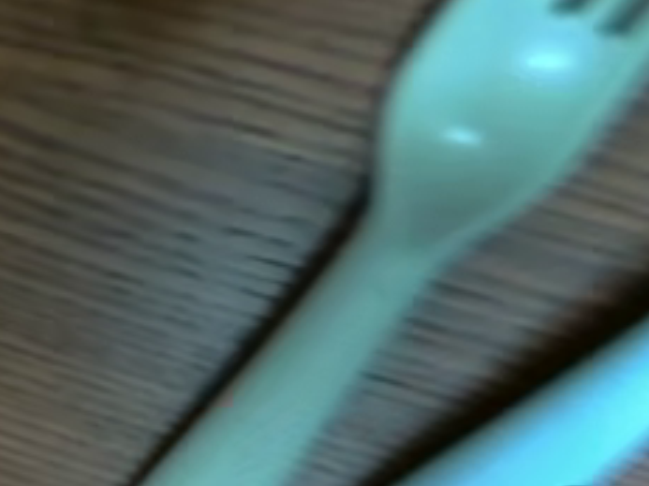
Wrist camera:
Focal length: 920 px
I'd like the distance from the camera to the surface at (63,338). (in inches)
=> It's roughly 6.0 inches from the lens.
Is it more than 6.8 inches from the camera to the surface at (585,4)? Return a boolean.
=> False
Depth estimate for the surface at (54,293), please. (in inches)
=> That's 5.9 inches.
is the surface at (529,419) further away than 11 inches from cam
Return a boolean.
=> False
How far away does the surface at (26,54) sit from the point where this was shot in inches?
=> Roughly 5.1 inches.
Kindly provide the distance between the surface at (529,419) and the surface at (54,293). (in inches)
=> Straight line: 3.0 inches.
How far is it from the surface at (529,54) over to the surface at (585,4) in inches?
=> 0.4 inches or so.
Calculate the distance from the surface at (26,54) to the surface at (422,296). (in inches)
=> I get 2.7 inches.
